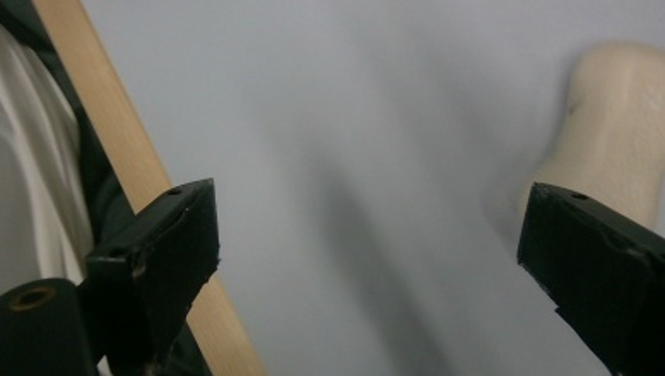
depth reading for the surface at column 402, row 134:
18.3cm
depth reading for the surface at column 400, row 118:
18.3cm
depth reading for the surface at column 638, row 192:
14.2cm
